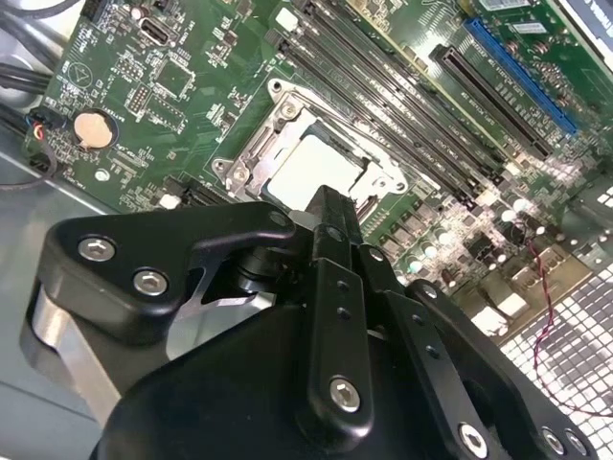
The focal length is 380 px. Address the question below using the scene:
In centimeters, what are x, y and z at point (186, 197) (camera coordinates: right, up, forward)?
(-6.9, 1.7, 21.9)

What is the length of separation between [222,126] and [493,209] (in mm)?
177

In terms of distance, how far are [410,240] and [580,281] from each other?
0.103 metres

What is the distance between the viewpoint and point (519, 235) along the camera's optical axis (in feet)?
0.781

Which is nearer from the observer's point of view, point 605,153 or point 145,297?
point 145,297

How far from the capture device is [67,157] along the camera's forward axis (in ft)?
0.715

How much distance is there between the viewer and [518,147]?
225 millimetres

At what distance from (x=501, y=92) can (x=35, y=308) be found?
0.232 metres

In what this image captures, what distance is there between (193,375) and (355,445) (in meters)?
0.028

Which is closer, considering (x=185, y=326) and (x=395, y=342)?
(x=395, y=342)

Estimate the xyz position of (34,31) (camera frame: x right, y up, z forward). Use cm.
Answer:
(-14.5, 10.5, 20.1)

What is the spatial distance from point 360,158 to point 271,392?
6.85 inches

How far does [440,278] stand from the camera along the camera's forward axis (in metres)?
0.267

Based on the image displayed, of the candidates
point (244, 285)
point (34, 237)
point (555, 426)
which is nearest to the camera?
point (555, 426)

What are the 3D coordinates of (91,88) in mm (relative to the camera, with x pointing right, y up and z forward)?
(-115, 75, 201)

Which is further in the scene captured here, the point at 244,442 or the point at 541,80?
the point at 541,80

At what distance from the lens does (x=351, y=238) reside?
0.131m

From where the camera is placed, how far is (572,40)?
5.38 inches

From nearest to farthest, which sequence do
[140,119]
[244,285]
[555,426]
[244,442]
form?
1. [244,442]
2. [555,426]
3. [244,285]
4. [140,119]

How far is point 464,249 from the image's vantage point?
0.844ft

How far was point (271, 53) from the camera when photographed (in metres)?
0.197

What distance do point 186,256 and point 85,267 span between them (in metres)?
0.020

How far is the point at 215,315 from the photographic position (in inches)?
8.70
